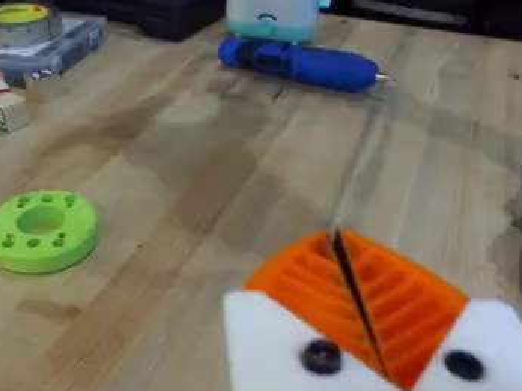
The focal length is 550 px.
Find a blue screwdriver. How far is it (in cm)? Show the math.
Pixel: (337, 69)
Edges: (221, 44), (388, 81)
Size in the image = √((388 - 221)² + (81 - 44)²) = 171 px
Physical size ≈ 22.2 cm
Depth = focal length × physical size / size in the image = 550 × 22.2 / 171 = 71.4 cm
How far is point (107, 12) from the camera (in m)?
0.840
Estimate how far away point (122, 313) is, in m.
0.385
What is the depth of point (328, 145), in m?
0.576
